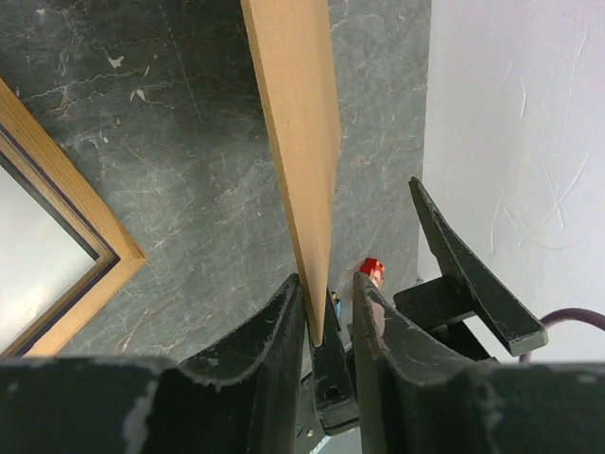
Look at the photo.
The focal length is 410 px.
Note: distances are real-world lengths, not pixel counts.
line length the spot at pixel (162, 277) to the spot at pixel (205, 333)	75 mm
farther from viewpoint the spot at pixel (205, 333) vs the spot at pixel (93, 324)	The spot at pixel (205, 333)
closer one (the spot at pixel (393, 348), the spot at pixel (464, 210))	The spot at pixel (393, 348)
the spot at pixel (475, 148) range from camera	747 mm
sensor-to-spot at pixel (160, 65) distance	304 mm
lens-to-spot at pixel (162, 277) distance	330 mm
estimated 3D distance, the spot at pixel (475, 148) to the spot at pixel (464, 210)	122 mm
